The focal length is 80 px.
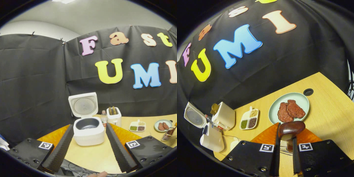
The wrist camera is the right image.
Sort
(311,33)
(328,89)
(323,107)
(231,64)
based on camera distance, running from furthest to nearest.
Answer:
(231,64)
(311,33)
(328,89)
(323,107)

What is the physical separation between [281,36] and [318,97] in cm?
50.1

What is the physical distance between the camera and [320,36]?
34.1cm

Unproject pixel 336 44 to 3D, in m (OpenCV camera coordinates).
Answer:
(0.452, -0.361, 0.286)

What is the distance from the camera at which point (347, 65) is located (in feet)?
1.01

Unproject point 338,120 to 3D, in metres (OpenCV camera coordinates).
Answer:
(0.230, 0.123, 0.155)

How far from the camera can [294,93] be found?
0.38 m

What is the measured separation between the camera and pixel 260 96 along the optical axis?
2.290 ft

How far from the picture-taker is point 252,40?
1.538 feet

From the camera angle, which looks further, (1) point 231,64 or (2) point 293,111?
(1) point 231,64

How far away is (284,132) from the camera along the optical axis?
3.09 inches

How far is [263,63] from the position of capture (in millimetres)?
548

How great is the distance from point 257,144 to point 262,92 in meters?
0.60

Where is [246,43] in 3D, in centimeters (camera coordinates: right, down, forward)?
(-16.6, -37.0, 48.0)

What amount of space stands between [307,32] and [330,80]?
1.545ft

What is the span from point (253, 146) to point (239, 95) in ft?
2.23

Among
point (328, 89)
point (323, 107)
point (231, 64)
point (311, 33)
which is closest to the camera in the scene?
point (323, 107)

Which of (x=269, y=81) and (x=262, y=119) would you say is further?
(x=269, y=81)

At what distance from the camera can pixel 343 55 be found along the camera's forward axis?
0.943 ft

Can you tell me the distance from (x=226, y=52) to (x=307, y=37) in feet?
2.05

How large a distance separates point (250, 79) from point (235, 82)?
143mm

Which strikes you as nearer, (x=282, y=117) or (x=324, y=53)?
(x=282, y=117)

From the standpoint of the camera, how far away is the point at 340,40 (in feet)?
0.78
